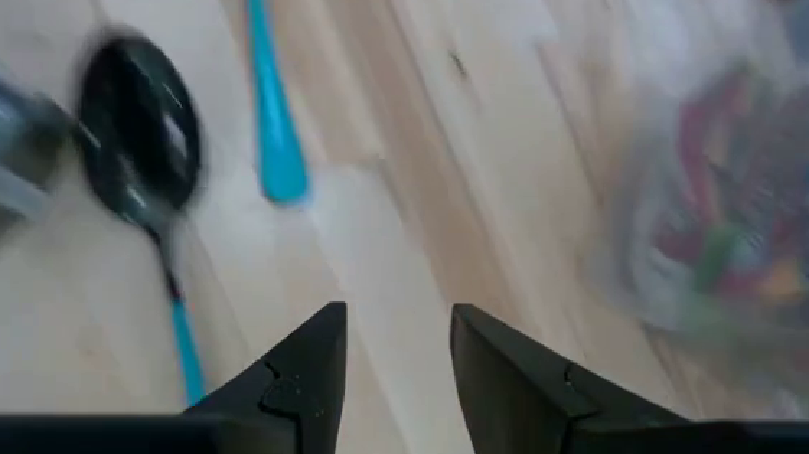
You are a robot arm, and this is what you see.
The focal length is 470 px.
If the robot was trying to centre the spoon at (140,136), did its aim overshoot to the left?
No.
From the camera's view, the space between the spoon at (140,136) and the blue handle at (284,169) lies on which side of the spoon at (140,136), right or left?
Right.
